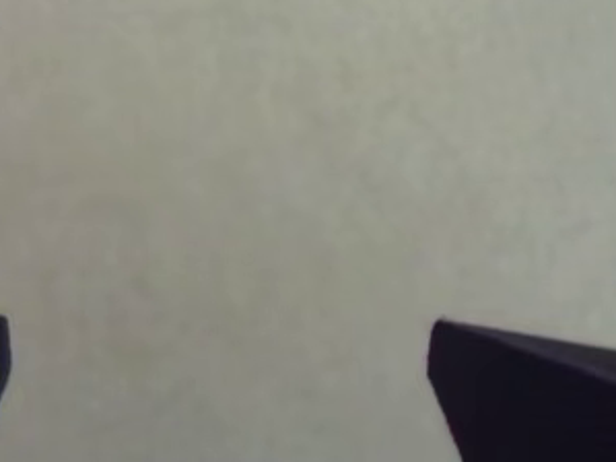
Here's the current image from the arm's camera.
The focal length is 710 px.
In camera coordinates, point (371, 203) has a depth of 27.7 cm.
In camera coordinates, point (518, 163) has a depth of 31.7 cm.
In camera coordinates, point (89, 27) has a depth of 23.0 cm.
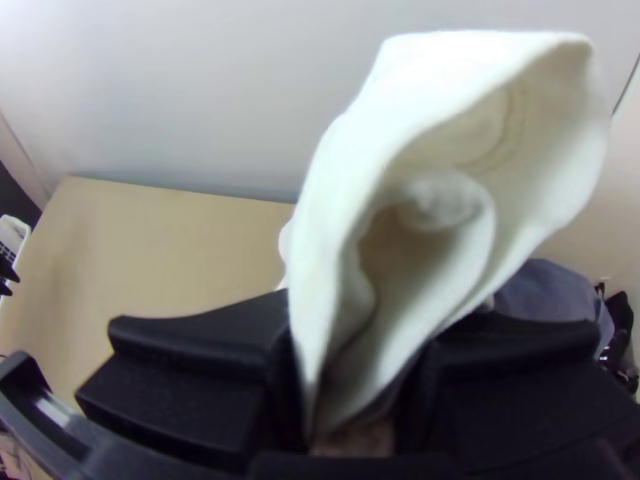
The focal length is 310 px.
In camera coordinates, point (236, 250) has a depth of 57.2 cm.
In camera coordinates, point (180, 139) has a depth of 59.4 cm.
In camera coordinates, point (231, 78) has a depth of 44.9 cm.
